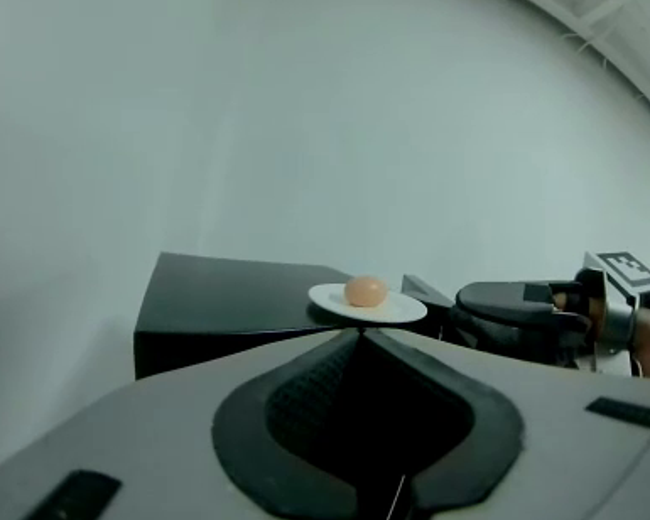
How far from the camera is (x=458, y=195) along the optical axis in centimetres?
97.3

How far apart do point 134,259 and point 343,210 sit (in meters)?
0.722

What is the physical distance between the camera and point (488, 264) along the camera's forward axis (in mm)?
1040

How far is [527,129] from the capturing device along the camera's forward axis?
3.095ft

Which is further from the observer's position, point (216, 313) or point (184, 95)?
point (184, 95)

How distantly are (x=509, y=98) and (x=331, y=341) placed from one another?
1.467m

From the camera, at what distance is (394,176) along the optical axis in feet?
3.070

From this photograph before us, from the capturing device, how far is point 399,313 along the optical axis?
1.011 ft

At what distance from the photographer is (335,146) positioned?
35.22 inches

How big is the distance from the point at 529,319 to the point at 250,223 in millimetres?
884

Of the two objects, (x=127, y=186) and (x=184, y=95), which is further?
(x=184, y=95)

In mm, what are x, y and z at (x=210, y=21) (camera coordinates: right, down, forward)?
(-465, -849, 658)

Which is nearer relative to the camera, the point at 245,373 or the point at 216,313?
the point at 245,373

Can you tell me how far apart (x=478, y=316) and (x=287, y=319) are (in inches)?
6.97

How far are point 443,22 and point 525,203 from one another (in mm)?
1011

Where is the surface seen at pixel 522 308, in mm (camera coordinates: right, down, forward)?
(153, 45, 170)

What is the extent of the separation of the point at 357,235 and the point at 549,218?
3.469 ft

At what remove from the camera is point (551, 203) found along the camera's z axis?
102.0 cm

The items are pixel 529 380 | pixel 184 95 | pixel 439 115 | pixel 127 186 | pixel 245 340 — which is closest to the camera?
pixel 529 380

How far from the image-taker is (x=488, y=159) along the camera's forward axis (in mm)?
955

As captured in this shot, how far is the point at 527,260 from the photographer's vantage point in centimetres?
105.8

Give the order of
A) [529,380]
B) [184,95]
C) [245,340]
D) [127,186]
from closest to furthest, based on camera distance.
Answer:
1. [529,380]
2. [245,340]
3. [127,186]
4. [184,95]

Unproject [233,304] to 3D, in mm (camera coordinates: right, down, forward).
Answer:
(-97, 49, 273)
